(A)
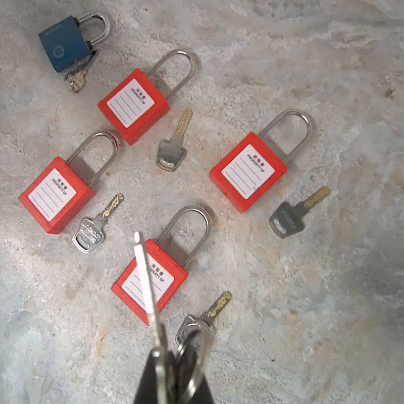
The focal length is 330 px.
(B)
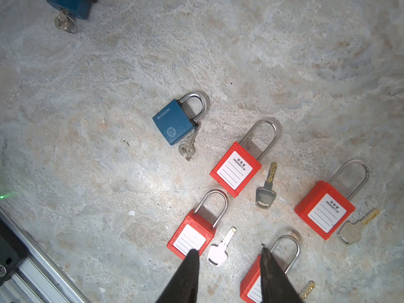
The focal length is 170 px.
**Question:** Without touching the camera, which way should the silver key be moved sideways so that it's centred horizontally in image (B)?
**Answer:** left

